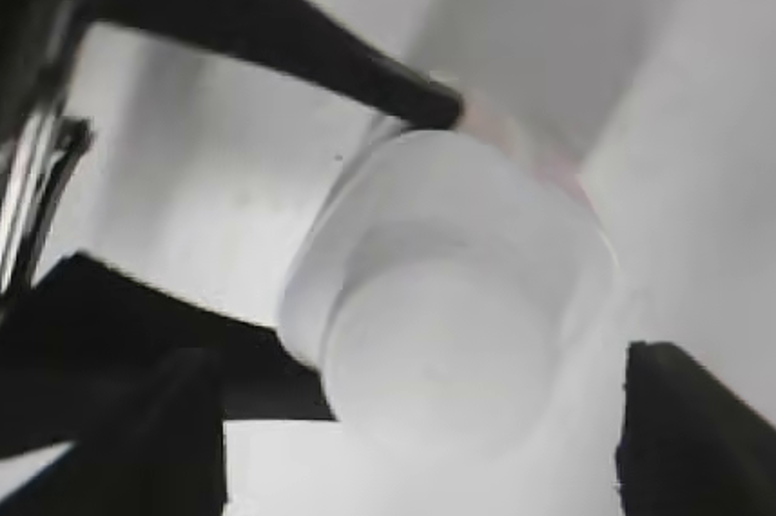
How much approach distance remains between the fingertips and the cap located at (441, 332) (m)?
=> 0.023
